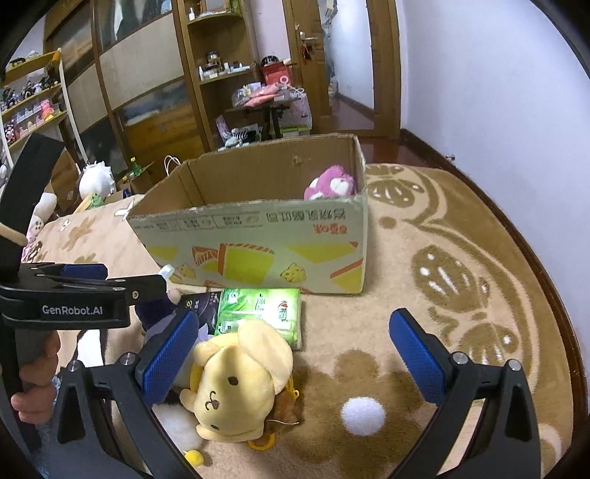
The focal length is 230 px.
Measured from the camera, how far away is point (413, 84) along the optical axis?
132.7cm

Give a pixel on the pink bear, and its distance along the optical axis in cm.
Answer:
(332,184), 24.3 cm

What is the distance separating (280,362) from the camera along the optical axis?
5.16 inches

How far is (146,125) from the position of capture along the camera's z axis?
118.9 cm

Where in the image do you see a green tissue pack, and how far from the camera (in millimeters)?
(262, 310), 187 millimeters

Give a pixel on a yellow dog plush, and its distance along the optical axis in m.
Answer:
(236, 383), 0.119 m

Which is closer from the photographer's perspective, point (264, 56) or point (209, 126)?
point (209, 126)

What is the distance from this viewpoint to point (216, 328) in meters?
0.181

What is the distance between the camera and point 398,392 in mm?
141

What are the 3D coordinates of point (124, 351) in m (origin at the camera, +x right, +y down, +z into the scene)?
(-0.204, 0.129, 0.194)

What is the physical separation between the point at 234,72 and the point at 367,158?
43.03 inches

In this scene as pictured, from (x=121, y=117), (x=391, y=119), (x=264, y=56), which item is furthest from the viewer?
(x=391, y=119)

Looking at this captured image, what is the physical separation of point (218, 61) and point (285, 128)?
0.681 meters

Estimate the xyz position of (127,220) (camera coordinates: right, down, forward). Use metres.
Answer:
(-0.178, -0.026, 0.195)

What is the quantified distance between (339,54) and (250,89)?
1339 mm

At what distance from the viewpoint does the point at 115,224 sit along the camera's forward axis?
422 mm

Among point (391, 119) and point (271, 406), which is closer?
point (271, 406)

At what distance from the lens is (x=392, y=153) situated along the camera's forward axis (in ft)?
5.171

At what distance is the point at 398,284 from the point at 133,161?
147.0 cm

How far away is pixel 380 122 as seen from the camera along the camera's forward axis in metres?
1.726

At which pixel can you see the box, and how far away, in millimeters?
(258, 228), 173 millimeters
